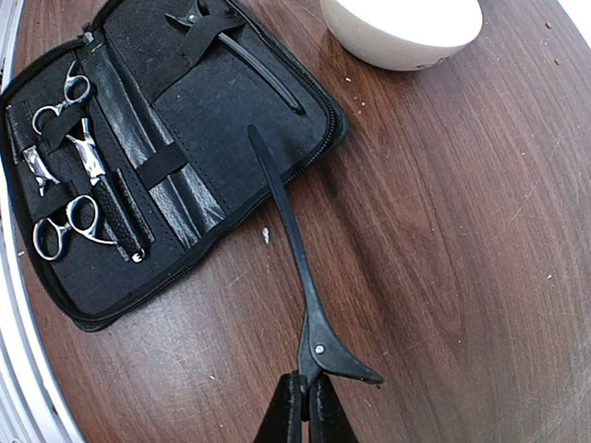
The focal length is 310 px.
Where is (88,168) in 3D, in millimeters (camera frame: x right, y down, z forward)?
(-136, -33, 168)

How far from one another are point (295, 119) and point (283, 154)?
0.021 metres

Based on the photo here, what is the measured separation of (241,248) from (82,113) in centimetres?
14.7

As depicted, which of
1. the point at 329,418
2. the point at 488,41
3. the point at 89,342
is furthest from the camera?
the point at 488,41

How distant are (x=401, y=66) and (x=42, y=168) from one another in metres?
0.254

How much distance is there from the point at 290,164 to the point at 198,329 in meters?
0.111

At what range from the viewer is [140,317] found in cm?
17.0

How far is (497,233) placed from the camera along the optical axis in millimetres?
203

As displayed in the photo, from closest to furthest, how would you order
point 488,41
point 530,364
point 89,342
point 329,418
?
point 329,418
point 89,342
point 530,364
point 488,41

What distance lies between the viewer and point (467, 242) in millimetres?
199

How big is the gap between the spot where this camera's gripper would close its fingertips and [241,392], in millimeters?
100

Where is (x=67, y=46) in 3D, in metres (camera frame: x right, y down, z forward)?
(-0.190, -0.141, 0.179)

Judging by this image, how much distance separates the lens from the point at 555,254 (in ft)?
0.681

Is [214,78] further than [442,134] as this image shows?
No

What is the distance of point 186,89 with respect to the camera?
179 millimetres

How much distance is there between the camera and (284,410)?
69 mm

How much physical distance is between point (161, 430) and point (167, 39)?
0.267 meters

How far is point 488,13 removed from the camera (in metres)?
0.245

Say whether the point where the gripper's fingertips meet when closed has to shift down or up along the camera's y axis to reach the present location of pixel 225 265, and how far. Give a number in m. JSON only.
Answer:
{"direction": "up", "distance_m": 0.028}

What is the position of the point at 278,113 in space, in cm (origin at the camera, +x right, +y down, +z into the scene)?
(-1.2, -6.0, 17.1)

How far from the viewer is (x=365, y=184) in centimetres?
19.7

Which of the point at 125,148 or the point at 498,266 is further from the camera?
the point at 498,266

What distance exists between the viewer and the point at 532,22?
0.842 feet

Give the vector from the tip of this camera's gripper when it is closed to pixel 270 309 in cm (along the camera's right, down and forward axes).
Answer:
(-1.9, -0.1, 8.7)

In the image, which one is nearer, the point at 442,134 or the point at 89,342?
the point at 89,342

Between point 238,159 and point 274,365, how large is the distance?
0.124 metres

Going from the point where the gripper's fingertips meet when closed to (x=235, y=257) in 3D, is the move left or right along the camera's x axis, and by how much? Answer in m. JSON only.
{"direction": "left", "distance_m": 0.040}
